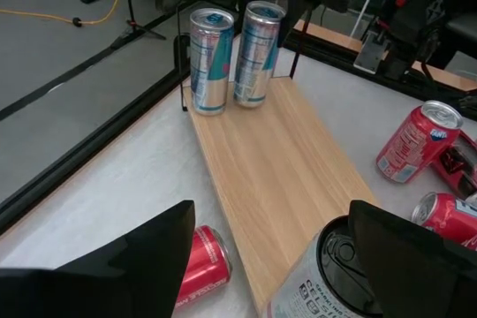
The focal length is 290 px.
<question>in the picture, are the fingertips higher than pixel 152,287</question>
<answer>Yes.</answer>
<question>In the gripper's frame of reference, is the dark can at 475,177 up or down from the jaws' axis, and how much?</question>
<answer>106 mm down.</answer>
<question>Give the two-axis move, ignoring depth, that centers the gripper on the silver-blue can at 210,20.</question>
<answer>50 mm left; 97 mm up.</answer>
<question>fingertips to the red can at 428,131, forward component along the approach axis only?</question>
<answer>265 mm.</answer>
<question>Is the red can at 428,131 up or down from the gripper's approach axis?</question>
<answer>Down.</answer>
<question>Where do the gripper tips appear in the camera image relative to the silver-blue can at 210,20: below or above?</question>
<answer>Below.</answer>
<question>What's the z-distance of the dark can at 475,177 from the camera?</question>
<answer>409 mm.</answer>
